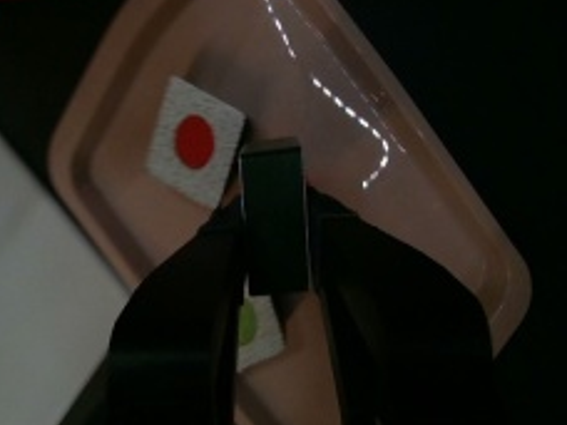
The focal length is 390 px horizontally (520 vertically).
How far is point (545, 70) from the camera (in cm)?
18.5
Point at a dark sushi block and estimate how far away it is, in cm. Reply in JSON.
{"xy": [274, 244], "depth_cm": 11.2}
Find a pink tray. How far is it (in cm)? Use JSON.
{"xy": [409, 150], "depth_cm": 19.1}
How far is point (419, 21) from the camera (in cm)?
18.7
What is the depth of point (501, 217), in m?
0.192
